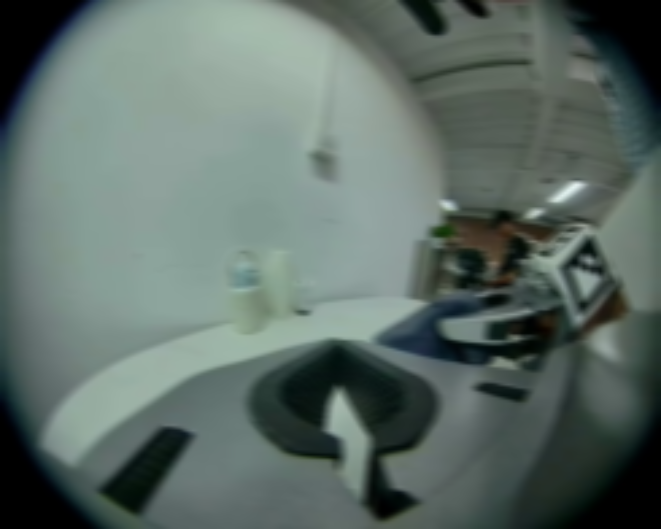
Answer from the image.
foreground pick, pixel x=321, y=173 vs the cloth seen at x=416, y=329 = The cloth seen at x=416, y=329
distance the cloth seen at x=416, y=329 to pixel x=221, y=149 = 556 millimetres
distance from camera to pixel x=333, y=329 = 444 millimetres
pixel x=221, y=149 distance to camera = 297 millimetres
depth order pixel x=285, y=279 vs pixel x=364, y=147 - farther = Pixel x=364, y=147
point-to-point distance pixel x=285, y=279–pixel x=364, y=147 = 672 millimetres
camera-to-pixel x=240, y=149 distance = 327 millimetres
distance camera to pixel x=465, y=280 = 2716 millimetres
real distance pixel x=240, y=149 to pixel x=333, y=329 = 576 millimetres
